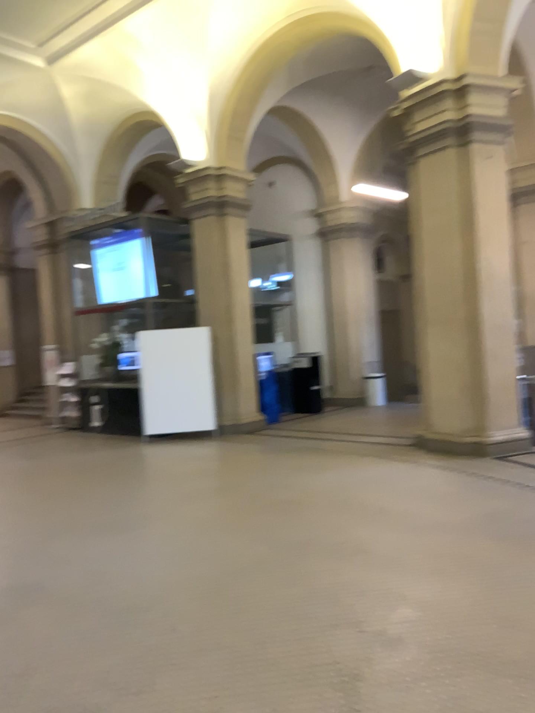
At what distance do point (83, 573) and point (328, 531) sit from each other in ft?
6.05

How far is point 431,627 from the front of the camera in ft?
10.5

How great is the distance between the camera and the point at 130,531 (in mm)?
4980

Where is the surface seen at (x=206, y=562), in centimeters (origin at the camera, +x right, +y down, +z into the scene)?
(-43, 152, 425)

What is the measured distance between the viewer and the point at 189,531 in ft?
16.0

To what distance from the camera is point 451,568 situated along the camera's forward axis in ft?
13.0

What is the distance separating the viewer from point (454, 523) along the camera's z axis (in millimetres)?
4777

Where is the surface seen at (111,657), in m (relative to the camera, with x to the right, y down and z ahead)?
(-0.80, 1.60, 3.09)

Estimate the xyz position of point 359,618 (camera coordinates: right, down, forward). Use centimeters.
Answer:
(52, 150, 333)

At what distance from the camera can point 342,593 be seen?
3650 mm

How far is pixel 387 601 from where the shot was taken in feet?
11.5

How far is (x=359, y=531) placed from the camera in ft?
15.3

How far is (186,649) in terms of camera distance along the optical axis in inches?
123

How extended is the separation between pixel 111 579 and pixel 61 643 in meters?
0.83
